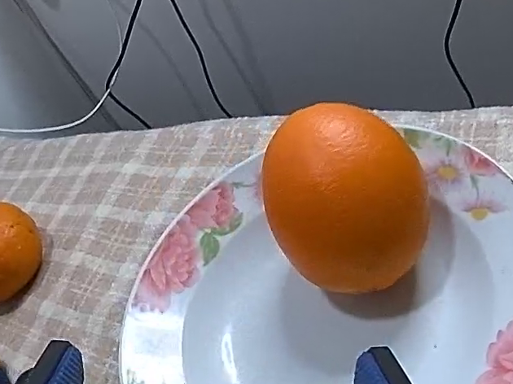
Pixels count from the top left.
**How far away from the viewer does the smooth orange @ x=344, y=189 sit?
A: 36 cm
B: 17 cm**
B

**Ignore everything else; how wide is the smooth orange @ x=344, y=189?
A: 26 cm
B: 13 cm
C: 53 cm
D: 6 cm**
D

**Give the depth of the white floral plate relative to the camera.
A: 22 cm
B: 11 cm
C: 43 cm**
A

